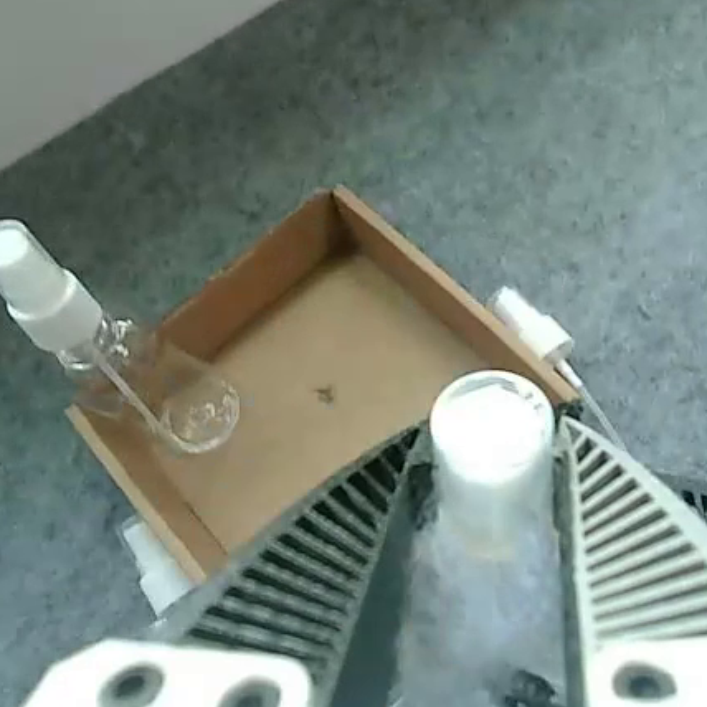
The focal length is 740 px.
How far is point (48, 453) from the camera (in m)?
0.347
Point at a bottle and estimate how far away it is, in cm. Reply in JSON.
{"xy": [126, 370], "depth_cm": 27.4}
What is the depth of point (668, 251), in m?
0.359
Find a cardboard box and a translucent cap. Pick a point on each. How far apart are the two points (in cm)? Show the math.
Cardboard box: pixel (339, 331), depth ≈ 35.8 cm
Translucent cap: pixel (45, 298), depth ≈ 23.1 cm
Offset in the image plane ≈ 7.0 cm
Depth offset = 35.8 - 23.1 = 12.7 cm
Total distance = sqrt(offset in the image plane^2 + depth offset^2) = sqrt(7.0^2 + 12.7^2) = 14.5 cm
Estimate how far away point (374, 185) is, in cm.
39.1
